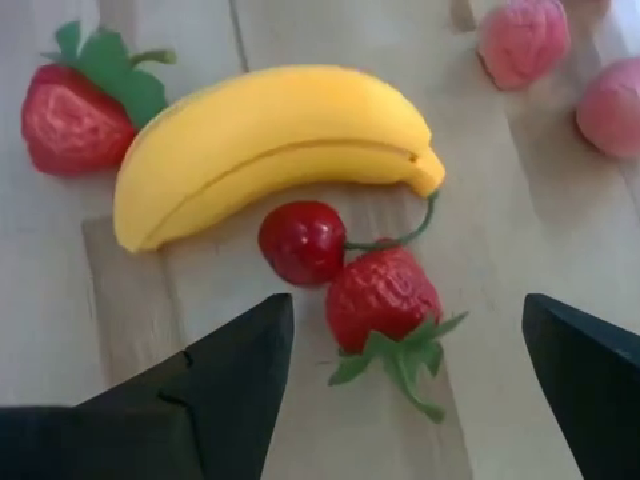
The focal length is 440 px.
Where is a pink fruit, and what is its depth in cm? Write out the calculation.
Location: (631, 111)
Opposite edges: (632, 59), (632, 156)
Size in the image = 156 − 59 = 97 px
Physical size ≈ 3.1 cm
Depth = focal length × physical size / size in the image = 440 × 3.1 / 97 = 14.1 cm
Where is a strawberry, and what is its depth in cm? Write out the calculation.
Location: (95, 99)
Opposite edges: (68, 175), (119, 35)
Size in the image = √((119 − 68)² + (175 − 35)²) = 149 px
Physical size ≈ 4.2 cm
Depth = focal length × physical size / size in the image = 440 × 4.2 / 149 = 12.4 cm
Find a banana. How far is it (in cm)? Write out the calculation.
Location: (294, 126)
Opposite edges: (119, 176), (422, 118)
Size in the image = √((422 − 119)² + (176 − 118)²) = 309 px
Physical size ≈ 8.4 cm
Depth = focal length × physical size / size in the image = 440 × 8.4 / 309 = 12.0 cm
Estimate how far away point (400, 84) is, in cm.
15.4
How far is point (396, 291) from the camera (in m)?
0.116
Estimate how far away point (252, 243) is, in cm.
13.7
